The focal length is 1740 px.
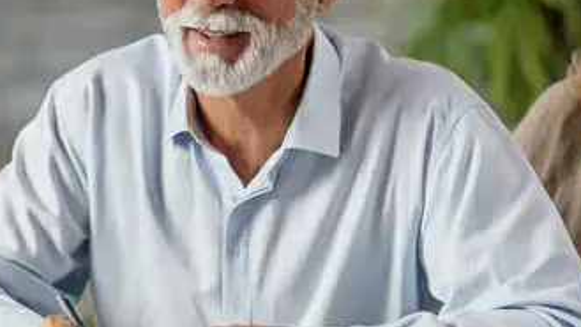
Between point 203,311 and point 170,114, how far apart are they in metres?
0.27

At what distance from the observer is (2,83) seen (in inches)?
191

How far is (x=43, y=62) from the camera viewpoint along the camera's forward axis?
483 cm

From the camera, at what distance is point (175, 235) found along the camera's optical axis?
2.29 m

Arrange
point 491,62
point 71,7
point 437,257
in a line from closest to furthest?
1. point 437,257
2. point 491,62
3. point 71,7

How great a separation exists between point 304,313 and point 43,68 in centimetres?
271

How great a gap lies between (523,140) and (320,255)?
0.62m

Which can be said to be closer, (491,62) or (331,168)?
(331,168)

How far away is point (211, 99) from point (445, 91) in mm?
309

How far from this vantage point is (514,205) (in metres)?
2.16

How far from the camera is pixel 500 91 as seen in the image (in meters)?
3.91

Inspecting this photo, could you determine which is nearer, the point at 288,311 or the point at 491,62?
the point at 288,311

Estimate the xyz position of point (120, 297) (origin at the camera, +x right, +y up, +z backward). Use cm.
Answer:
(-23, -18, -231)

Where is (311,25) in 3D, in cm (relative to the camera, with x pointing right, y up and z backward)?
(3, 18, -231)

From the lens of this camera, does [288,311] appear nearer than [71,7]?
Yes

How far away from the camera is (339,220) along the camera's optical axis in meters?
2.24

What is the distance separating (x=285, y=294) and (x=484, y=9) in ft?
6.40

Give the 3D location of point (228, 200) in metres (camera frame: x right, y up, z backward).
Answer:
(-0.08, -0.05, -2.27)

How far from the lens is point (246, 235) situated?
226cm

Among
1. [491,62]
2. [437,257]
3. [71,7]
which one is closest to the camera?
[437,257]

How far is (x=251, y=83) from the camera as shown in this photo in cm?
223

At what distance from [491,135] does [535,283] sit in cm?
22

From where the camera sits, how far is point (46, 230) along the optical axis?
229 cm
